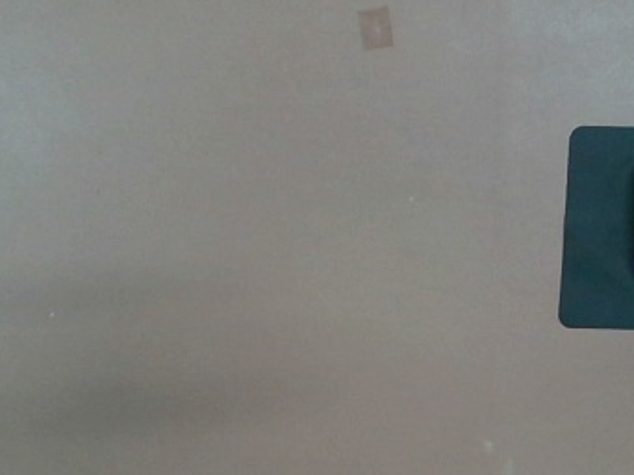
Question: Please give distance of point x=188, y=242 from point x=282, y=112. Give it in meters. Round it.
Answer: 0.13 metres

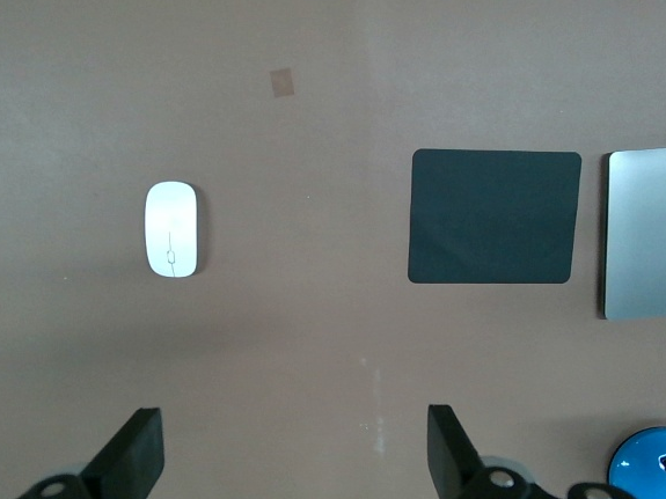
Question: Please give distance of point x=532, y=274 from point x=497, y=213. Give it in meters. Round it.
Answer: 0.09 metres

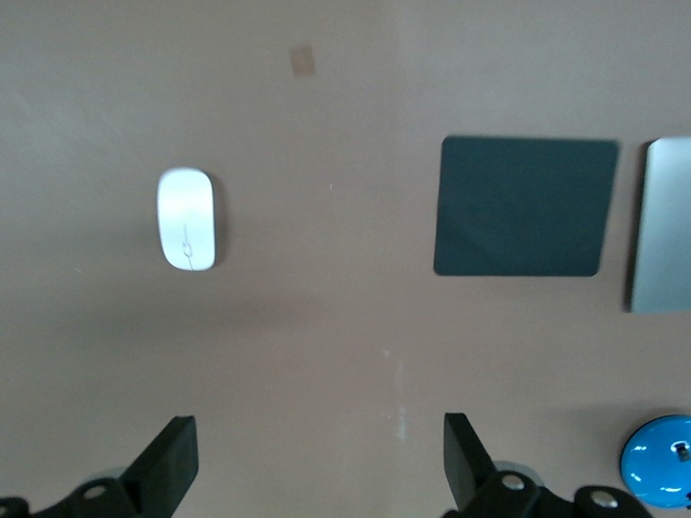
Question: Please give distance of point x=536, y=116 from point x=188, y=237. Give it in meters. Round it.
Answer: 0.41 metres

